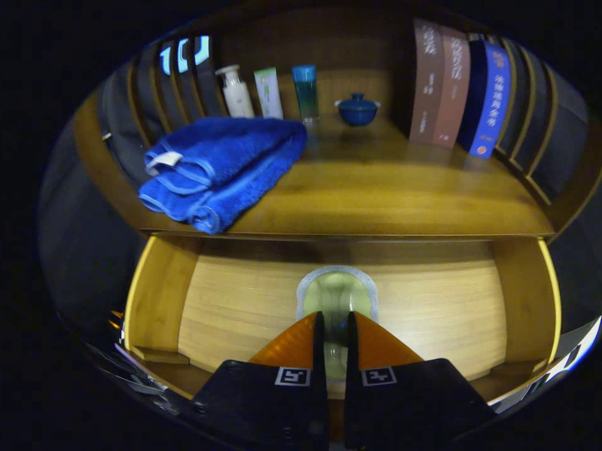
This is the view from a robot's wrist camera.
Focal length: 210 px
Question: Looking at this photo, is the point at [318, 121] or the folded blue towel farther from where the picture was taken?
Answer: I'd go with the point at [318, 121].

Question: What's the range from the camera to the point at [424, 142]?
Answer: It's about 24.0 centimetres away.

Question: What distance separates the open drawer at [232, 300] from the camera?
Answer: Roughly 25.7 centimetres from the viewpoint.

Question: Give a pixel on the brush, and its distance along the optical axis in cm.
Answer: I can't spot any brush.

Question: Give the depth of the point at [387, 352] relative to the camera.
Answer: Close to 7.3 centimetres.

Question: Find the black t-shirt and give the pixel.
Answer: I don't see the black t-shirt anywhere in the frame.

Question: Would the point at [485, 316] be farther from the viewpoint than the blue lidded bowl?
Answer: No.

